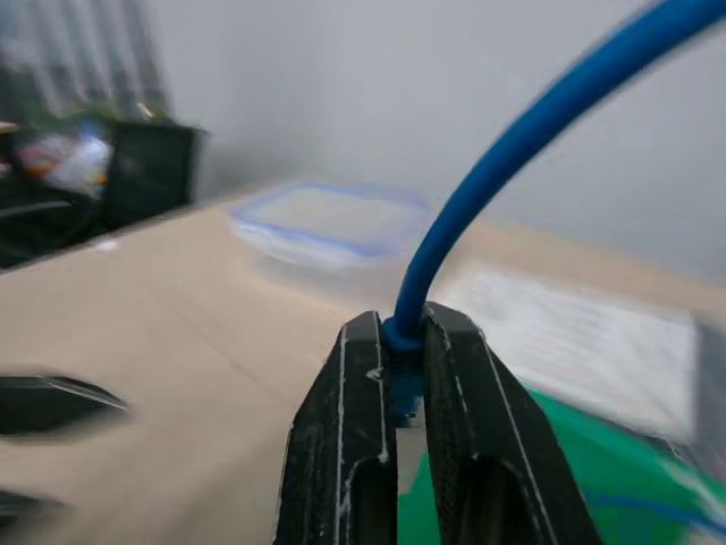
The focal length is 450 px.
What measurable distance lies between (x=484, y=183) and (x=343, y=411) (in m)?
0.039

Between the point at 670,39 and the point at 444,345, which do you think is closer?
the point at 670,39

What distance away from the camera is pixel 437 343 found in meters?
0.079

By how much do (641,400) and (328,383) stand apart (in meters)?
0.325

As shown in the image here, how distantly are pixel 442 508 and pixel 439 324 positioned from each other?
3.0 cm

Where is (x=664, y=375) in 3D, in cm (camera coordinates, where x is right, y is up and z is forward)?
(23.0, -7.7, 33.2)

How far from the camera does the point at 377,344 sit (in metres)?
0.077

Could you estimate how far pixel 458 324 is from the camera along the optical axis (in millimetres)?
80

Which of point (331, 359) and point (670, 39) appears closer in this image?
point (670, 39)

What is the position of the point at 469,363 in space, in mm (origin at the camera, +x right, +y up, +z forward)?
(18, -14, 70)

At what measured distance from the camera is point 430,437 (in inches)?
3.08

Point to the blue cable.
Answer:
(516, 136)

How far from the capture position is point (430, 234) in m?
0.072

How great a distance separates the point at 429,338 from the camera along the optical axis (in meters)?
0.084

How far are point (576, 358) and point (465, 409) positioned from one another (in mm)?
335

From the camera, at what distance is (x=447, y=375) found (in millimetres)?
70

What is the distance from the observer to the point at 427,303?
0.090m
